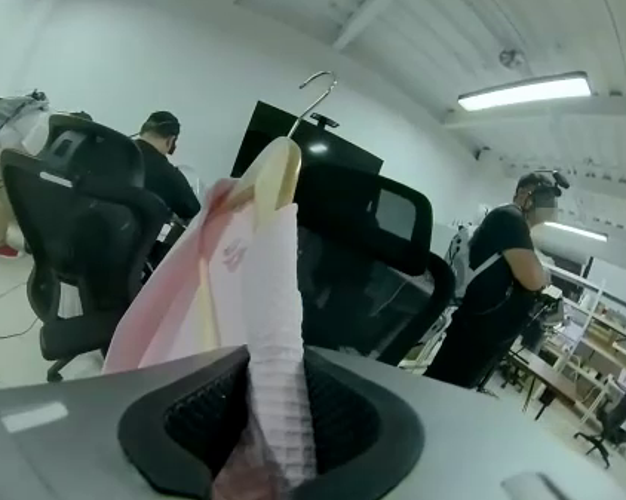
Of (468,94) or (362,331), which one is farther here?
(468,94)

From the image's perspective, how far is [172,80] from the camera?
151.8cm

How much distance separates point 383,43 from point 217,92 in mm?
1758

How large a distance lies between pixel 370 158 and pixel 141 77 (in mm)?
2296

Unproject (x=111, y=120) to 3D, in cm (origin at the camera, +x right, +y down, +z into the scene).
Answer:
(-186.3, -123.4, 142.4)

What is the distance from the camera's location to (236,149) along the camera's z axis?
6.329 ft

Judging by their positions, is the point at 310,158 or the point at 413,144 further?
the point at 413,144

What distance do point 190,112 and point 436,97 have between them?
280.4 centimetres

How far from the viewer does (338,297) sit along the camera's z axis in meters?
0.475

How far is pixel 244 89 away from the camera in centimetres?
177.4

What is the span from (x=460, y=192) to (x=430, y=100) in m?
1.367

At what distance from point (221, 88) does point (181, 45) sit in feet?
2.040

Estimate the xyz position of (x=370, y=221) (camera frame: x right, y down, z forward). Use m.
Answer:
(0.119, -0.058, 0.466)

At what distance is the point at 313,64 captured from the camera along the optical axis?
189.9 cm

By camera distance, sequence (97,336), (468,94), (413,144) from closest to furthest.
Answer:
1. (97,336)
2. (468,94)
3. (413,144)

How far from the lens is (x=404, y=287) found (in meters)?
0.441

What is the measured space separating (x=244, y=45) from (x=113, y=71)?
1.320 m

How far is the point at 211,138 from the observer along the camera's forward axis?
182.2cm

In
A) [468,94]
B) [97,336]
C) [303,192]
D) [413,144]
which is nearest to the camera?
[97,336]

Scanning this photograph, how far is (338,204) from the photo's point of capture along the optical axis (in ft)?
1.594

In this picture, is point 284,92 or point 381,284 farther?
point 284,92

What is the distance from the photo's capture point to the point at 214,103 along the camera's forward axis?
5.658 feet

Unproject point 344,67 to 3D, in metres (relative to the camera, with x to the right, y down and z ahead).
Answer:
(0.399, -1.932, 2.006)
